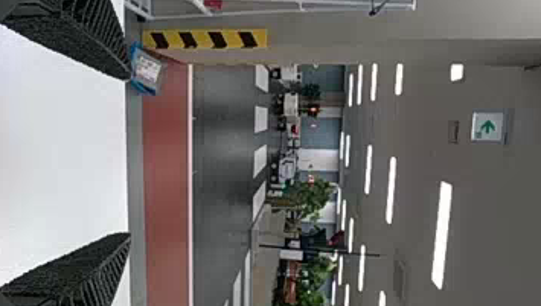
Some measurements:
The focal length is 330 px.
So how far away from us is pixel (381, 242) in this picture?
6.940 m.
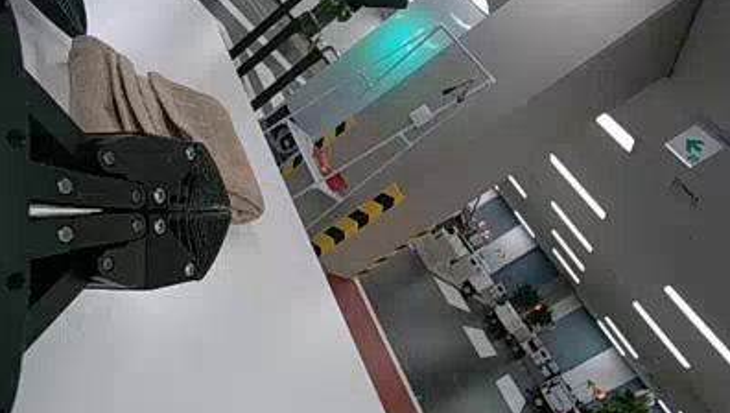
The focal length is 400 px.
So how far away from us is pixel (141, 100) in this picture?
0.419 m.
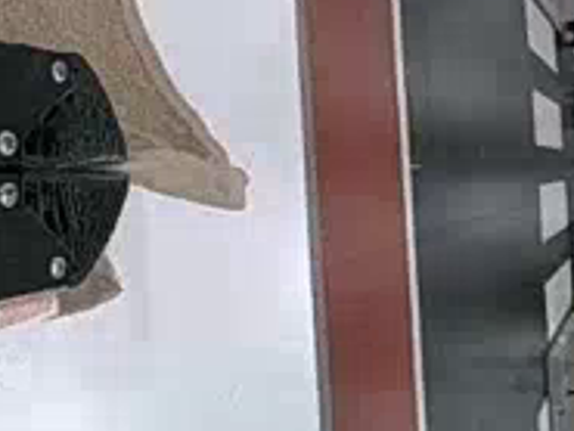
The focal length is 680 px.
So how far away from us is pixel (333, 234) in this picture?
2.528 m.
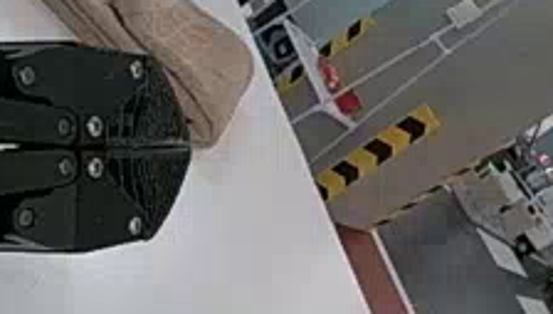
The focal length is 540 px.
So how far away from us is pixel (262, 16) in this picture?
3.174 m.
